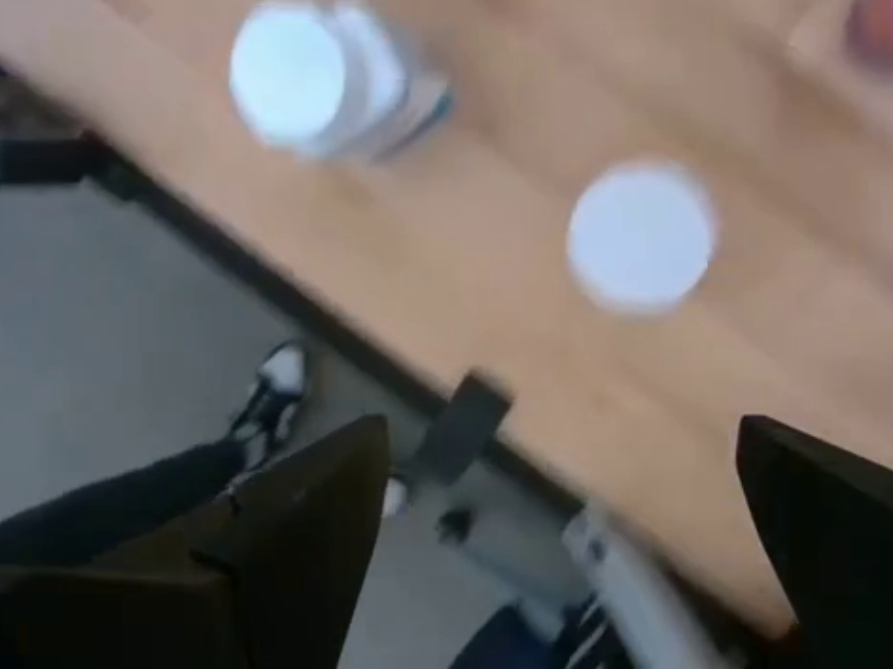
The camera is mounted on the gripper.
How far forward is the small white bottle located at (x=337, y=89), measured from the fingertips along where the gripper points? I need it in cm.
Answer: I'd say 10.0 cm.
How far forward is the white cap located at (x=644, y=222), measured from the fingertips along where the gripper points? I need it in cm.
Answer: I'd say 8.8 cm.
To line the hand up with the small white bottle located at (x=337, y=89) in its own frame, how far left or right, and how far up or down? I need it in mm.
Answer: Go 62 mm left and 60 mm up.
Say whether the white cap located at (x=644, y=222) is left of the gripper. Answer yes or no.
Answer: No.
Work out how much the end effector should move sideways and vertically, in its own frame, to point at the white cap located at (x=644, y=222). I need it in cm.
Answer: The gripper should go 2.8 cm right and 2.3 cm up.
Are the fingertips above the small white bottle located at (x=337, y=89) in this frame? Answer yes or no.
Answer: No.
